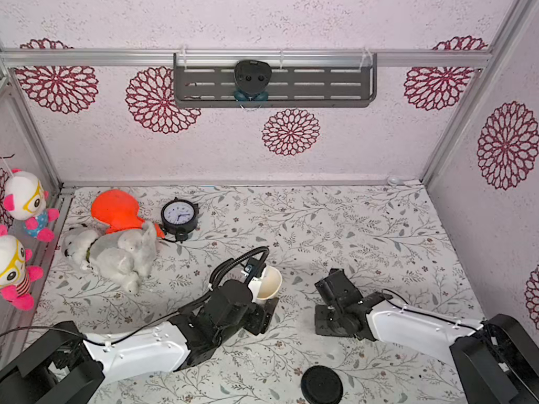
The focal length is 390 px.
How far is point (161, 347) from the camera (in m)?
0.568
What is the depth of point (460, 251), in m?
1.124
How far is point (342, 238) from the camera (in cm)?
111.2
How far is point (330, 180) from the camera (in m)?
1.280
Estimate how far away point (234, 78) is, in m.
0.904
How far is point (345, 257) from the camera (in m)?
1.065
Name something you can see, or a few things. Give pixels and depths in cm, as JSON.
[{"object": "black cup lid", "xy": [321, 385], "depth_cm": 83.8}, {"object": "orange plastic toy", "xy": [118, 209], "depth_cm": 108.1}, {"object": "black alarm clock", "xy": [180, 216], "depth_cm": 111.9}, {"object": "plush doll striped dress", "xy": [0, 263], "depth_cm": 81.6}, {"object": "plush doll blue dress", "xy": [25, 198], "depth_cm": 94.0}]
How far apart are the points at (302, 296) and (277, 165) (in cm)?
44.9
